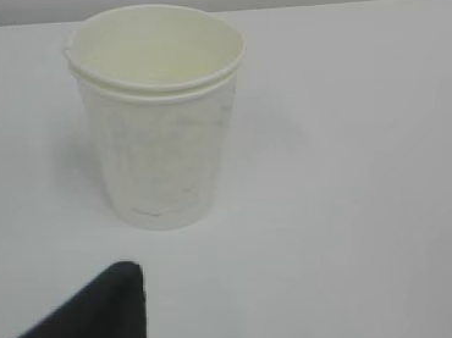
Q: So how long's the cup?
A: 4.0 inches
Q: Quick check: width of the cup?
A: 2.5 inches
